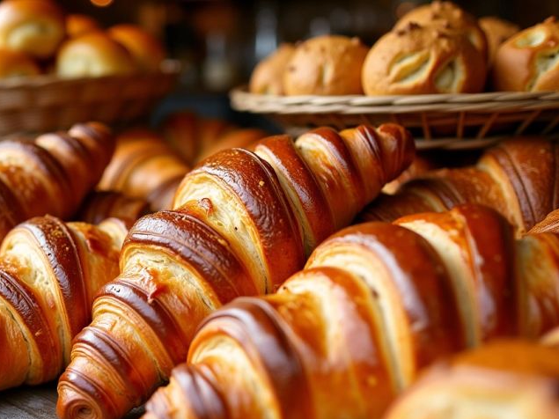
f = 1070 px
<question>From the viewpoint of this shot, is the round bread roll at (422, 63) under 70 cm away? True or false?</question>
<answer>False.</answer>
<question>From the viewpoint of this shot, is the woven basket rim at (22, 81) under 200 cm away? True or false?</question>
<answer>True.</answer>
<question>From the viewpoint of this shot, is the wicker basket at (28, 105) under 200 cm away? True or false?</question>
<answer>True.</answer>
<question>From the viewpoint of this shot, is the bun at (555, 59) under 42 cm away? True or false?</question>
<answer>False.</answer>
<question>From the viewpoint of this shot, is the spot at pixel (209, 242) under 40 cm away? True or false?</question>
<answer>False.</answer>
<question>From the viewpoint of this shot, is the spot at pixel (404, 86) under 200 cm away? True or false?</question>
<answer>True.</answer>
